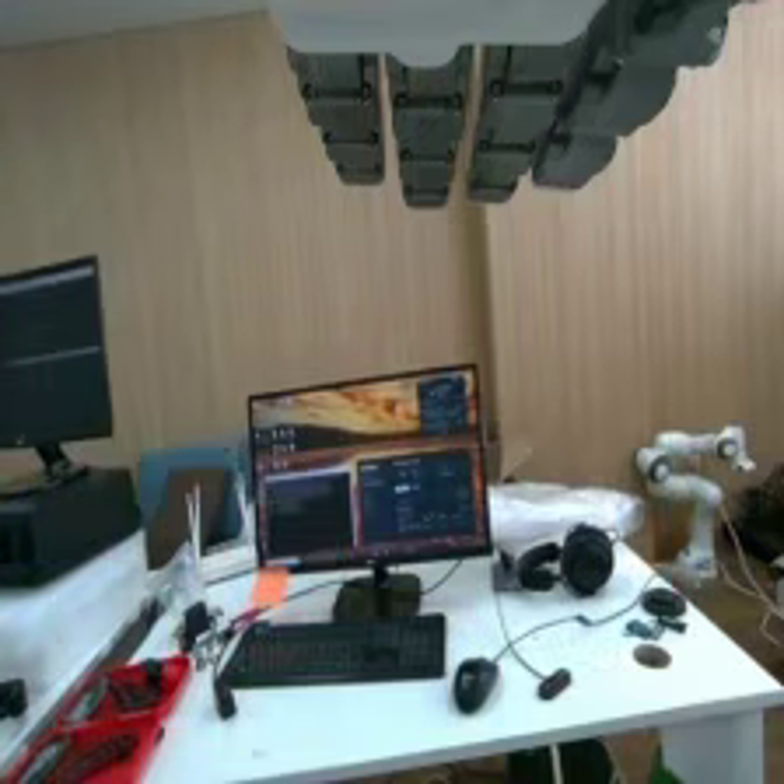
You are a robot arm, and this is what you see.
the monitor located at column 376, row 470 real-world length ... 20.4 in
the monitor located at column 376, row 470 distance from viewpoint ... 43.1 in
